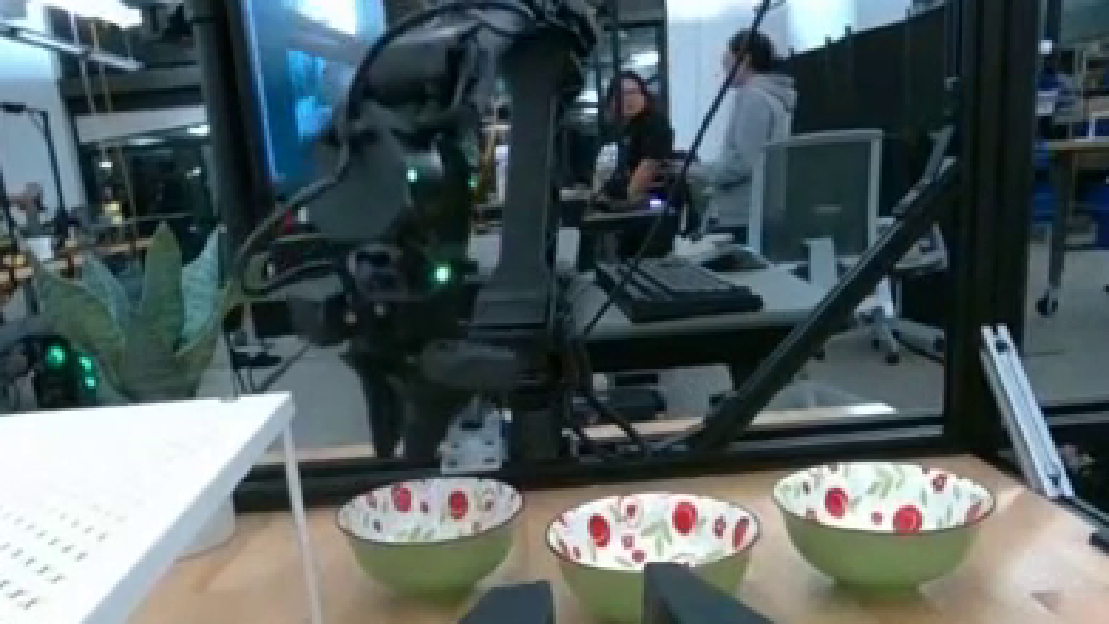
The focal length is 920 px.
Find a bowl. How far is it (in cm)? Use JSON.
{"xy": [619, 534], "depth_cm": 56.0}
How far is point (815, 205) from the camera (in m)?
2.003
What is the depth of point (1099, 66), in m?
4.268
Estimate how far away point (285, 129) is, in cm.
106.3
